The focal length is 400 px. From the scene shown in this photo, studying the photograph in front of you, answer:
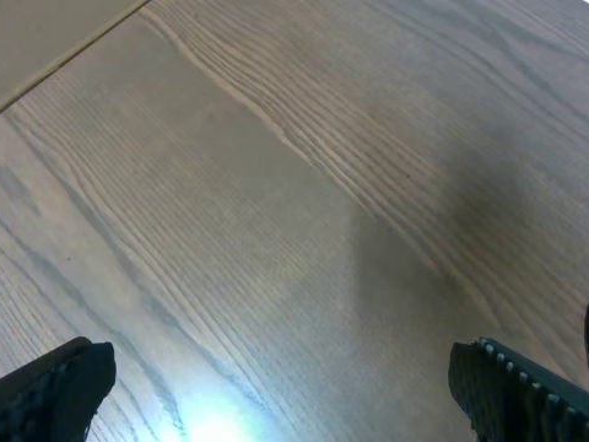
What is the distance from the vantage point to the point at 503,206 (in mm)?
367

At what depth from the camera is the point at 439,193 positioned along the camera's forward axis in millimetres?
374

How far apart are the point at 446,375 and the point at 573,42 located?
1.209ft

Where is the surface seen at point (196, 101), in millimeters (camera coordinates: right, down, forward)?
(-104, -127, 420)

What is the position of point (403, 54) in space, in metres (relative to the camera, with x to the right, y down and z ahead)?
(0.115, -0.177, 0.427)

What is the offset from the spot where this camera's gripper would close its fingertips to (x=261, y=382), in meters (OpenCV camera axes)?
(-0.024, 0.099, 0.231)

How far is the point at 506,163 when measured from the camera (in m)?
0.381

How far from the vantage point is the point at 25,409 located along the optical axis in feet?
0.240

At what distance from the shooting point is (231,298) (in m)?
0.350

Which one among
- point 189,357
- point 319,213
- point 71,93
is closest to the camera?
point 189,357

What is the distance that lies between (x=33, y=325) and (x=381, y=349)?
0.307m

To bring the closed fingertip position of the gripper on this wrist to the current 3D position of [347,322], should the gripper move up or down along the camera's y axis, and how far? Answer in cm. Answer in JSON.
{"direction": "down", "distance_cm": 5.2}

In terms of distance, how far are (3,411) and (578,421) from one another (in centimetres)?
9.6

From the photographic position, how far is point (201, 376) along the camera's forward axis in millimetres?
330

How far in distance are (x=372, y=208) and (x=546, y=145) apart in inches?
7.09

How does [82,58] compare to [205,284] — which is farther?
[82,58]

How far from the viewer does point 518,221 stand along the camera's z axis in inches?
14.25

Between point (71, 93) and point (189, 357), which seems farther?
point (71, 93)

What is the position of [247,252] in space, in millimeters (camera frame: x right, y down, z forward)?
(-43, 28, 363)

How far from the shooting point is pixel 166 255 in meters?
0.365

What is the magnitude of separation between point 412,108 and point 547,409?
1.221 ft

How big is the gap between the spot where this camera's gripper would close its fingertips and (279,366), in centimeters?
25.1

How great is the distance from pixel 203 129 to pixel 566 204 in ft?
1.156

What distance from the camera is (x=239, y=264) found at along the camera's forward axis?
1.179 feet

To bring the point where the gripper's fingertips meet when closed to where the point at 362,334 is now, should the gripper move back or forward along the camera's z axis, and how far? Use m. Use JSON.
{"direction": "forward", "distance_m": 0.241}

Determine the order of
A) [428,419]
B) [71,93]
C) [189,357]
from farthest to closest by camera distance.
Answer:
[71,93] → [189,357] → [428,419]

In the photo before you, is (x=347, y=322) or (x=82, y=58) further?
(x=82, y=58)
